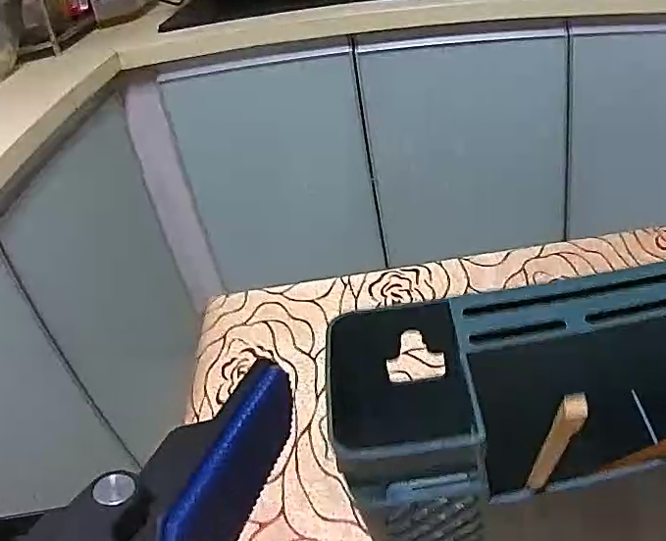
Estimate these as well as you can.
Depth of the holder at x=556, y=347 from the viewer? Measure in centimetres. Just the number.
23.5
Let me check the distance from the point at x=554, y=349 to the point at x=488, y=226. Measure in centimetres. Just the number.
95.1
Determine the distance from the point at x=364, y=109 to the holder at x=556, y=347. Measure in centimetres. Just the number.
85.1
